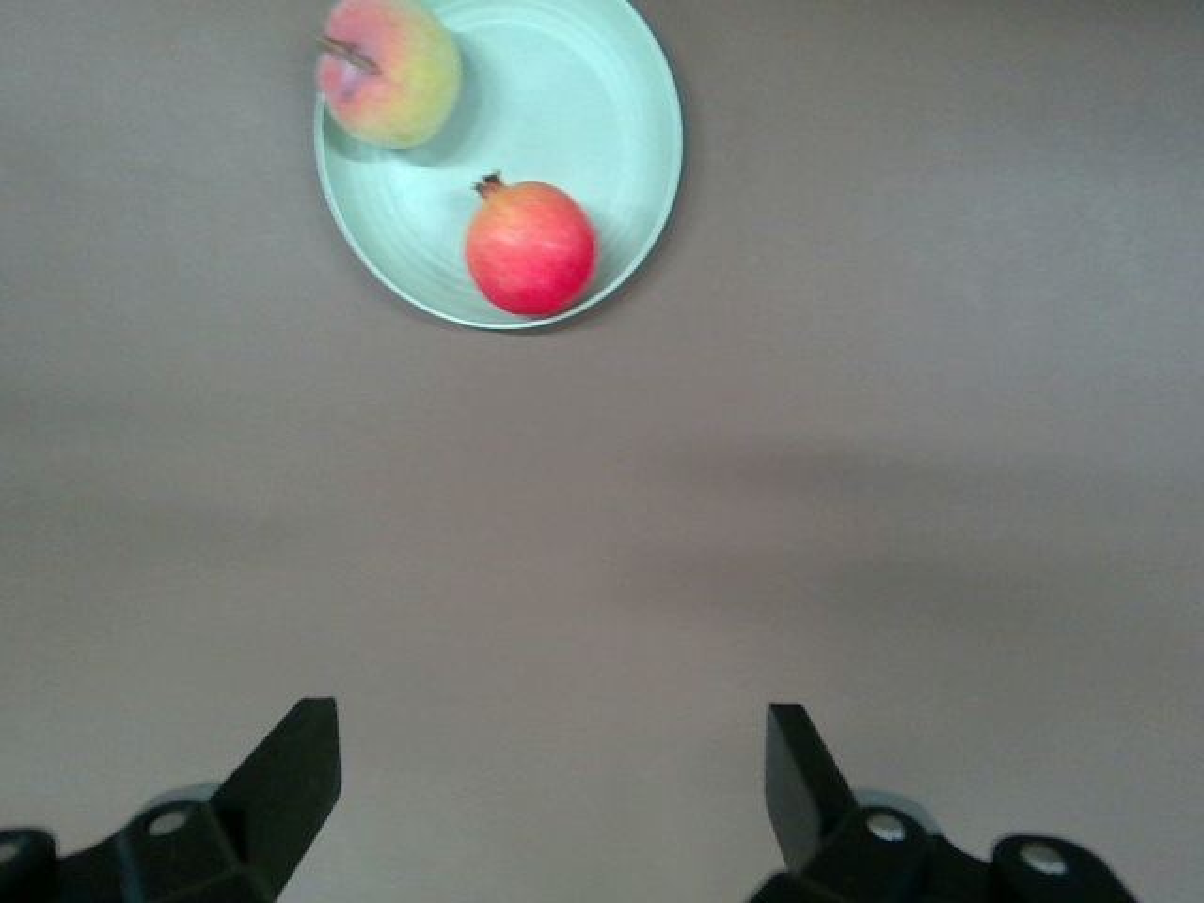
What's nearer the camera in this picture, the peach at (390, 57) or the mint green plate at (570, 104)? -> peach
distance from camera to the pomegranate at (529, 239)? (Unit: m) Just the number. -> 0.423
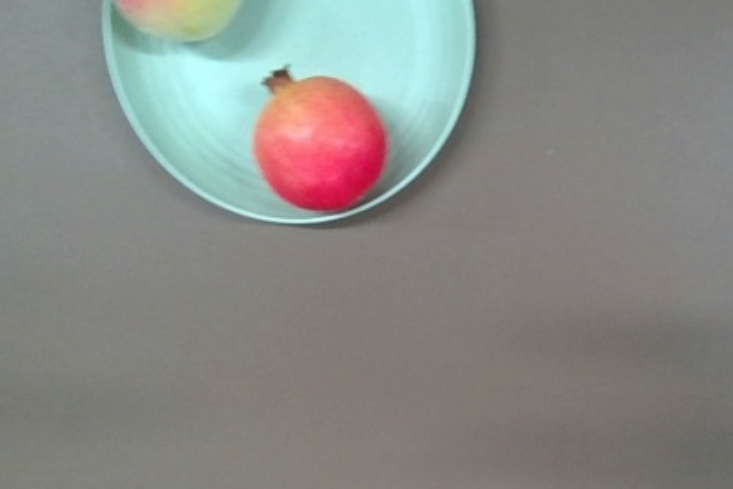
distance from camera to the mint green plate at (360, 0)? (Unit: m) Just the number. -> 0.457
